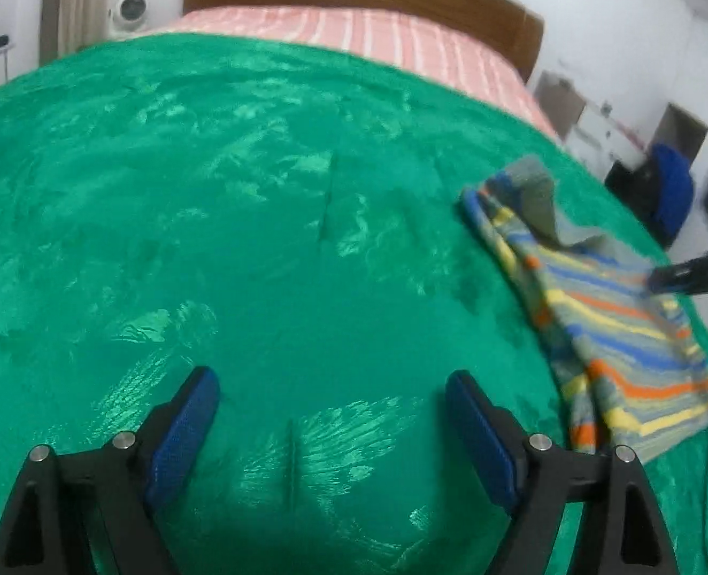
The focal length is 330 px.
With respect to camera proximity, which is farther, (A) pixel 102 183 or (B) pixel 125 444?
(A) pixel 102 183

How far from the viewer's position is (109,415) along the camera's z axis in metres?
0.07

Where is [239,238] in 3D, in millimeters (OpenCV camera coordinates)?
(-51, -22, 140)

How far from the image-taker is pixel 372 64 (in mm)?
639

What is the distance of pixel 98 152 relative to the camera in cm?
15.0

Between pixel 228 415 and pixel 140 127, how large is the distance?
0.21 meters

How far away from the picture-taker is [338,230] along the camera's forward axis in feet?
0.54

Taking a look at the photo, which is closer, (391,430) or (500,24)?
(391,430)

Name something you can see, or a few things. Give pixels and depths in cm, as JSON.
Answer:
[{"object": "green blanket", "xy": [238, 230], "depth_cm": 14.3}, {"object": "pink striped sheet", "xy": [387, 36], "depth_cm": 98.6}]

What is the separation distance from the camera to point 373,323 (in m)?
0.13

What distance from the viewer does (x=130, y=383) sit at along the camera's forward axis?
0.276ft

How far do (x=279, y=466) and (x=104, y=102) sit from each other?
0.32 metres

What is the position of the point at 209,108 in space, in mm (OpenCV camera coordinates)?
(-119, -151, 228)

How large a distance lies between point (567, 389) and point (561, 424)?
0.75 inches

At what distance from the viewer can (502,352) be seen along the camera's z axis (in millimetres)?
144

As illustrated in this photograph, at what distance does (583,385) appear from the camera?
0.13 metres

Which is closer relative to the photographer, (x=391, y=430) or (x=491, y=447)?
(x=491, y=447)

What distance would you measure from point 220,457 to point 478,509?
0.292 ft
